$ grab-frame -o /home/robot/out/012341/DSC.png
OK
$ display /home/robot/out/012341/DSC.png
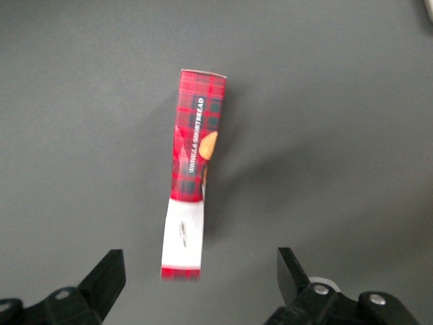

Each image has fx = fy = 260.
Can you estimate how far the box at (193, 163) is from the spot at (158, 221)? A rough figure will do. It comes to 14 cm.
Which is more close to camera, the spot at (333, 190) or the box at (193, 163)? Pretty sure it's the box at (193, 163).
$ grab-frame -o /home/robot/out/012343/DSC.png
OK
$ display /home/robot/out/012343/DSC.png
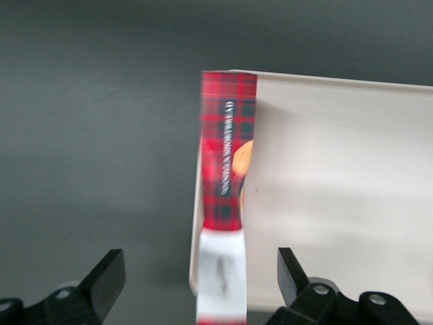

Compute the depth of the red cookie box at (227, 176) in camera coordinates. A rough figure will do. The red cookie box at (227, 176) sits about 19 cm away.
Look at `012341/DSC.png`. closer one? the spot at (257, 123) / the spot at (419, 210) Looks like the spot at (257, 123).
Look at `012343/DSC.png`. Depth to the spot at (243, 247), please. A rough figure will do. It's roughly 21 cm from the lens.
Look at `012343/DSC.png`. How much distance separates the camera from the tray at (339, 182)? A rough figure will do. Somewhere near 30 cm.
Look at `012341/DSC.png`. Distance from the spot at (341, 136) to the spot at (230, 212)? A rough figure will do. Around 18 cm.
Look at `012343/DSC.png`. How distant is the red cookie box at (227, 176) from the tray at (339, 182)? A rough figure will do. ~17 cm
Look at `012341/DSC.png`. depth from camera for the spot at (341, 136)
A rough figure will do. Roughly 35 cm from the viewpoint.
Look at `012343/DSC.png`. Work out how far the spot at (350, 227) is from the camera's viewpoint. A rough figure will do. Roughly 30 cm.
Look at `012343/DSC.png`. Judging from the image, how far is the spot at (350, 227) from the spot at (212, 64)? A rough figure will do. Just about 24 cm.
